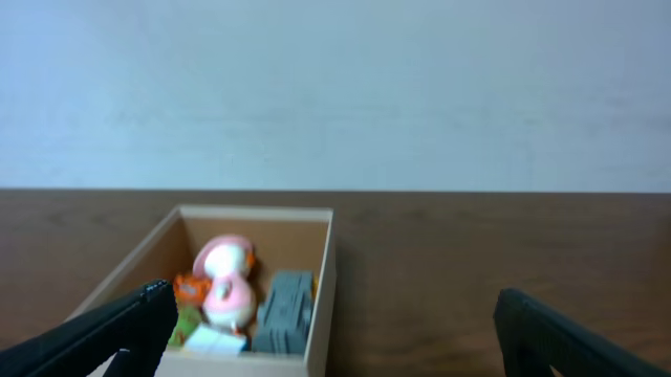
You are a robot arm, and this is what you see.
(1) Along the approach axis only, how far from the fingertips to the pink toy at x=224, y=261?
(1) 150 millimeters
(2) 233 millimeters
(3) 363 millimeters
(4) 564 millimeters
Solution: 2
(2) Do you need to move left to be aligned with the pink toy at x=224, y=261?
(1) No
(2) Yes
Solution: 2
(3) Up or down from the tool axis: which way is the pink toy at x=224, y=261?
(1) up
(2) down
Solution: 2
